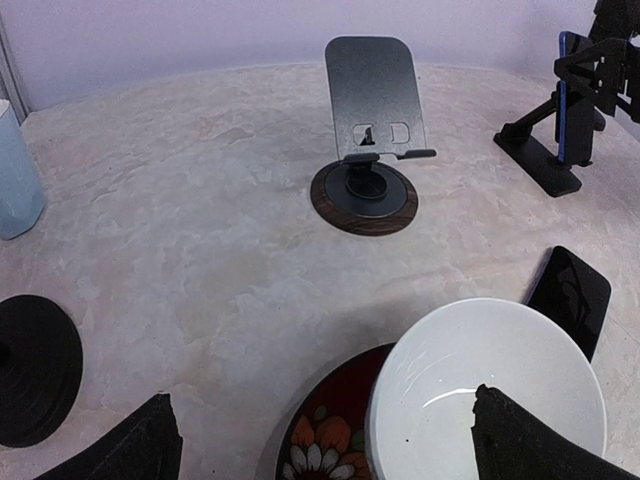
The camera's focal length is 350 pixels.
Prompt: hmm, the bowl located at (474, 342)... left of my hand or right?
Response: Right.

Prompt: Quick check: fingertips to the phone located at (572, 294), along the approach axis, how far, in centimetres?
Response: 13.0 cm.

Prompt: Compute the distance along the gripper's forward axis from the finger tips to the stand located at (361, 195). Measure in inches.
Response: 8.4 in.

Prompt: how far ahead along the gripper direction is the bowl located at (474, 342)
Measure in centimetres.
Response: 5.7 cm.

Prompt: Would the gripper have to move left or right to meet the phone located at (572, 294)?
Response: Right.

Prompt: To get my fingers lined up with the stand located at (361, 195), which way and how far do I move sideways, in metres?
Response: 0.033 m to the right.

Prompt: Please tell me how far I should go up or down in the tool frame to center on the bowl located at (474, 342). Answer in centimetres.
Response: 2.7 cm down.

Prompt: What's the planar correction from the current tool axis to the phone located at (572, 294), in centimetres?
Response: 20.5 cm to the right, then 5.6 cm down.

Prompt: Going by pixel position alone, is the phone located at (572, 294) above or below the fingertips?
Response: Above.

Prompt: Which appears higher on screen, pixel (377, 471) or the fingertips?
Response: The fingertips.

